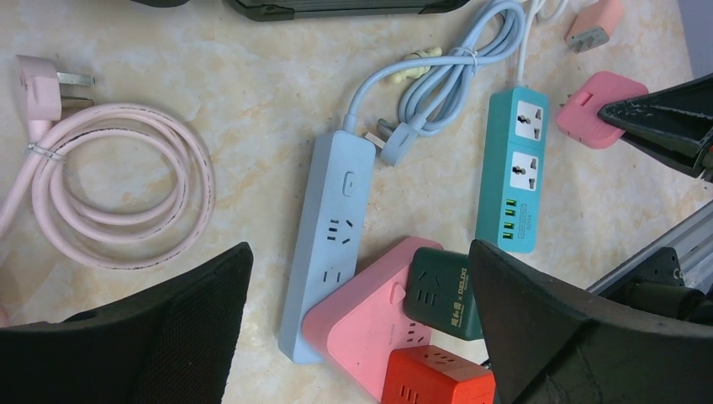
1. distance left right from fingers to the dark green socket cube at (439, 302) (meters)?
Should be 0.055 metres to the right.
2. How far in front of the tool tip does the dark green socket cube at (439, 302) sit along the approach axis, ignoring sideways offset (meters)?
Roughly 0.031 metres.
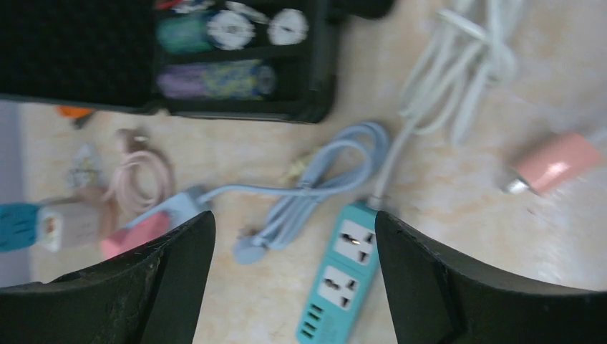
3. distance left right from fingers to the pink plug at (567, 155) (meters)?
Should be 0.181 metres to the right.
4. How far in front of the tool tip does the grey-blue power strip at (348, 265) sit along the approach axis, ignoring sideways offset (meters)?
Roughly 0.042 metres.
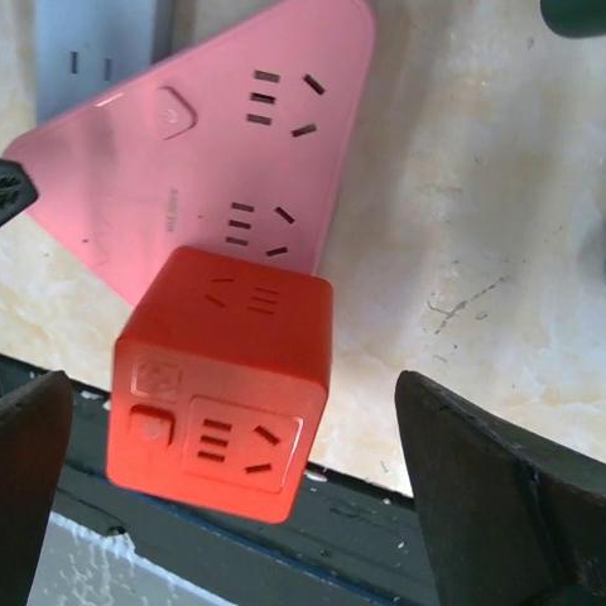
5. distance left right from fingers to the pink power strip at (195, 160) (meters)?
Should be 0.013 metres to the left.
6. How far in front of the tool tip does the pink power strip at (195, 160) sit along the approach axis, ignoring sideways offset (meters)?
Roughly 0.070 metres.
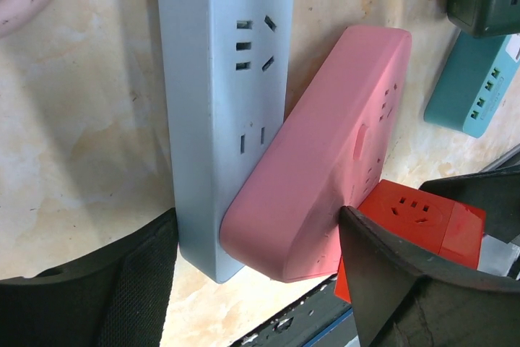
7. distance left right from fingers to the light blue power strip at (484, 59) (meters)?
Should be 0.159 metres to the right.
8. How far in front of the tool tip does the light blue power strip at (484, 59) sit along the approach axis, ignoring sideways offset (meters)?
Roughly 0.122 metres.
